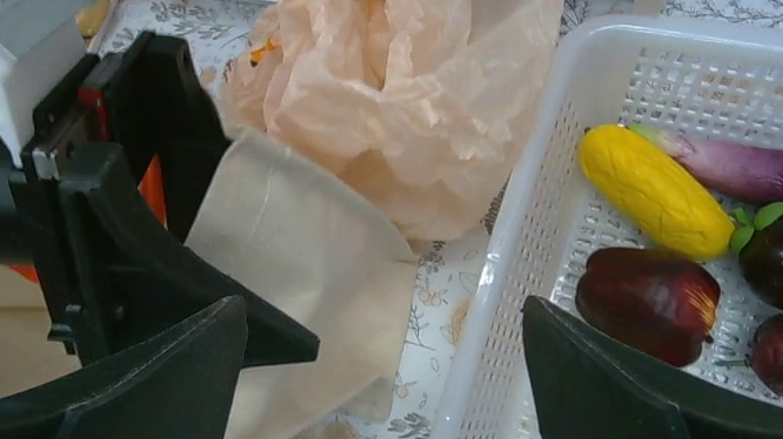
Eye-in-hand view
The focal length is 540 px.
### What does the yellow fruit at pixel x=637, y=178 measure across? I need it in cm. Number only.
4.8

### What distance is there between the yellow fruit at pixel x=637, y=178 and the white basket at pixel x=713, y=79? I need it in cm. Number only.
7.5

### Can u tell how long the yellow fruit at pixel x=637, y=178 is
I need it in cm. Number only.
11.9

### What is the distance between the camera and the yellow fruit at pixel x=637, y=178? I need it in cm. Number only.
35.8

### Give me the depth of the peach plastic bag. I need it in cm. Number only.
30.7

